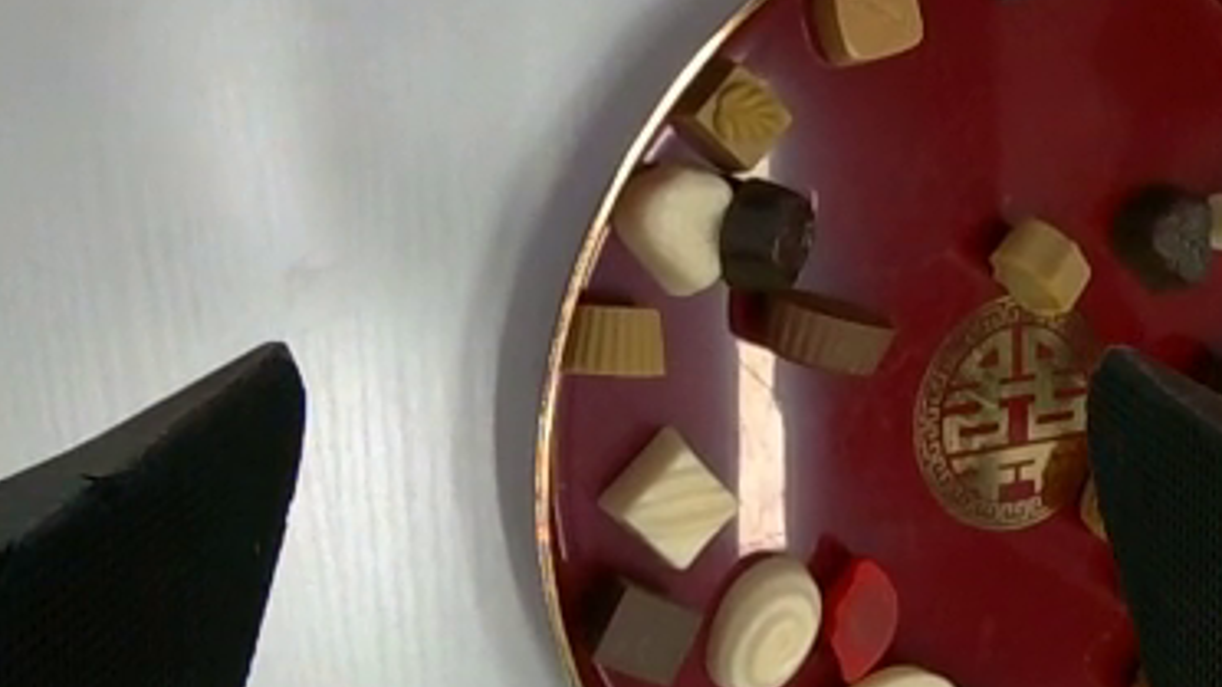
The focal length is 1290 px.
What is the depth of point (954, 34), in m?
0.356
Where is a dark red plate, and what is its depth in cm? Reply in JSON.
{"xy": [1184, 60], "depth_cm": 39.0}
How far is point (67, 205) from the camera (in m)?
0.277
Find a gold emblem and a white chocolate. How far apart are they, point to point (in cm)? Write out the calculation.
Gold emblem: at (1000, 399), depth ≈ 37.5 cm
White chocolate: at (665, 497), depth ≈ 32.1 cm
Difference in the image plane ≈ 9.6 cm
Depth difference = 37.5 - 32.1 = 5.4 cm
Distance = sqrt(difference in the image plane^2 + depth difference^2) = sqrt(9.6^2 + 5.4^2) = 11.0 cm
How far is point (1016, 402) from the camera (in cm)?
37.7
